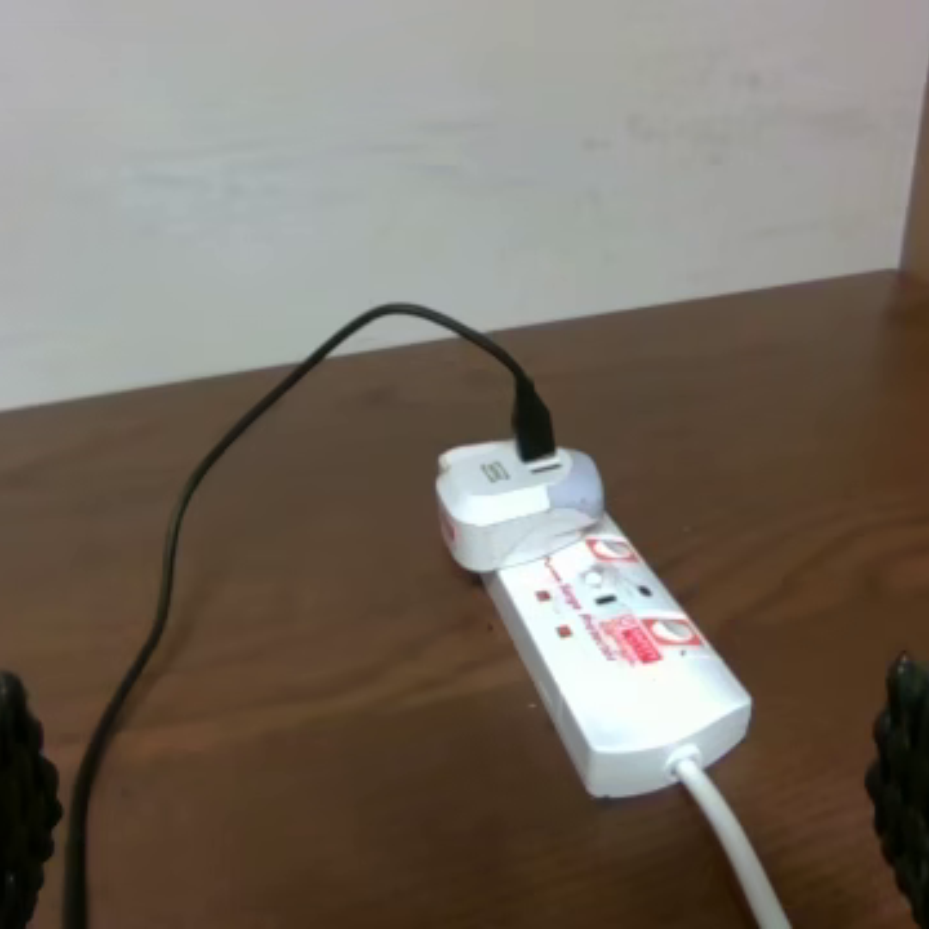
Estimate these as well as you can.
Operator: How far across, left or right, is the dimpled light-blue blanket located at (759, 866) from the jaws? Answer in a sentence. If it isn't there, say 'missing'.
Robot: missing
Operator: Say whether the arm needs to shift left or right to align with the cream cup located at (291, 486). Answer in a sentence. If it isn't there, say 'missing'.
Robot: missing
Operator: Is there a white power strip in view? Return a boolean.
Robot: True
